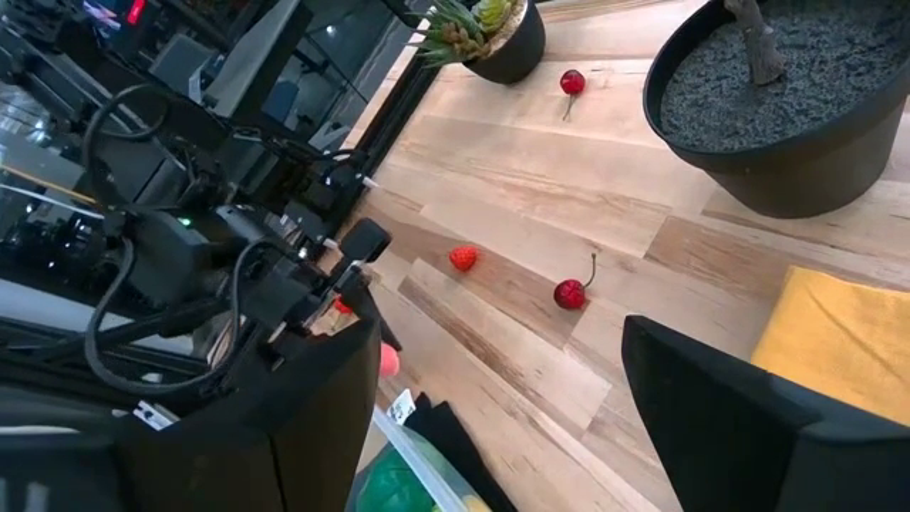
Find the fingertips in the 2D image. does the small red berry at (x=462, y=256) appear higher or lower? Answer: The small red berry at (x=462, y=256) is higher in the 2D image.
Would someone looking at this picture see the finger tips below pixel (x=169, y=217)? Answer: Yes.
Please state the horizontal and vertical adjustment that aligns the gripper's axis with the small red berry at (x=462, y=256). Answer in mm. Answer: The gripper should go 14 mm to the left and 98 mm down.
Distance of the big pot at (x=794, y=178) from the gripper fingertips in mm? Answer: roughly 198 mm
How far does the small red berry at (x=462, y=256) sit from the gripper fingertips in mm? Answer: That's about 332 mm.
